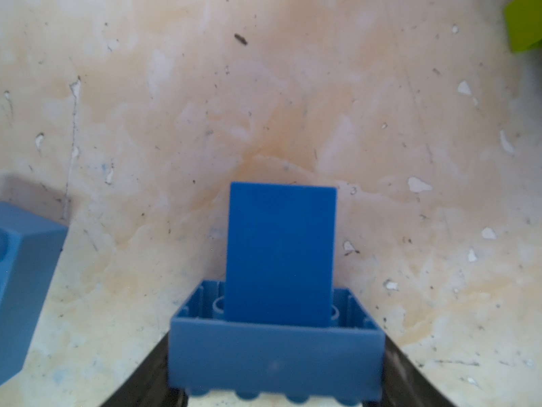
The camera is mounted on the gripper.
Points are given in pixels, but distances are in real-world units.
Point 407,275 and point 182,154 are 4.3 inches apart.
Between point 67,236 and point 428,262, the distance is 6.2 inches.
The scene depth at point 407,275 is 3.9 inches.
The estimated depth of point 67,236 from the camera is 3.9 inches.
